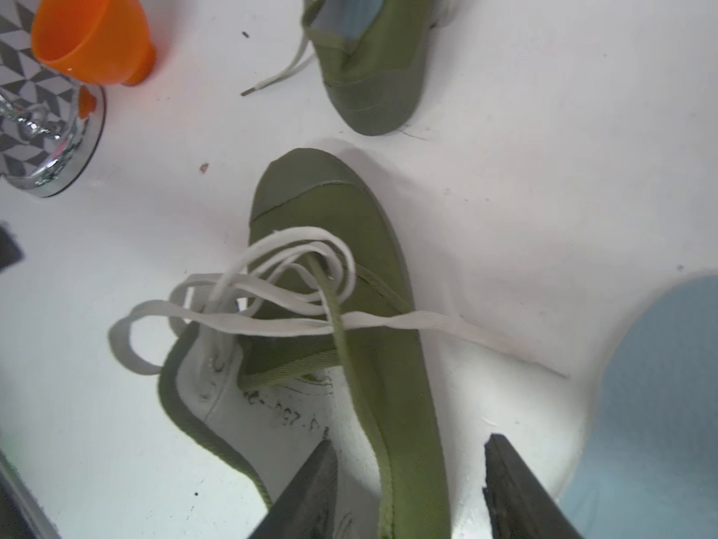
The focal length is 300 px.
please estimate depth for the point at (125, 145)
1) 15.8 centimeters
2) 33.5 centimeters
2) 33.5 centimeters
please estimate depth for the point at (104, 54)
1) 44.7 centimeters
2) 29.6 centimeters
2) 29.6 centimeters
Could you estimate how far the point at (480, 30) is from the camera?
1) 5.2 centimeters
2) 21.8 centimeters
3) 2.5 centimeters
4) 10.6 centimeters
2) 21.8 centimeters
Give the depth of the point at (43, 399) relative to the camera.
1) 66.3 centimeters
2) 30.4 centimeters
2) 30.4 centimeters
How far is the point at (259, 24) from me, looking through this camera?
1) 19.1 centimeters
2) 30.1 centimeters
2) 30.1 centimeters
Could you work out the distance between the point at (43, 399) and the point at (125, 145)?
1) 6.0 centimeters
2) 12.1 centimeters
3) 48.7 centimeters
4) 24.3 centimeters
4) 24.3 centimeters
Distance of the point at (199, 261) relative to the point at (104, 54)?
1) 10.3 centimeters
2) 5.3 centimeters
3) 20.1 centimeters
3) 20.1 centimeters
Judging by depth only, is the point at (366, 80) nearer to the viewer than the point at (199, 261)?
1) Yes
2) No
1) Yes
